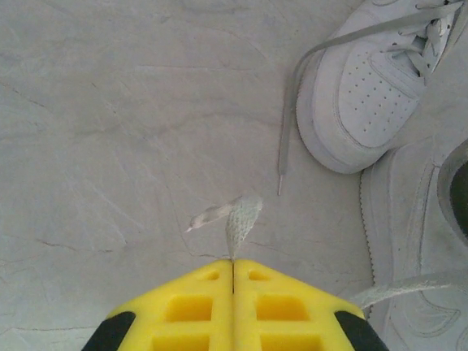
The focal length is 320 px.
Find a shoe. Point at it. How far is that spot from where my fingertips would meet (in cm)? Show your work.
Where the fingertips would meet: pixel (234, 277), depth ≈ 9.3 cm
Shoe: pixel (363, 86), depth ≈ 25.4 cm
Forward = object depth - fingertip depth = 25.4 - 9.3 = 16.1 cm
Right of the fingertips ≈ 10.5 cm
Down from the fingertips ≈ -9.2 cm
Straight-line distance = √(forward² + right² + down²) = √(16.1² + 10.5² + (-9.2)²) = 21.3 cm
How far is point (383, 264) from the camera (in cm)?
27.1
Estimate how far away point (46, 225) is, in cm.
22.0
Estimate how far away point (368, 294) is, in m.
0.264
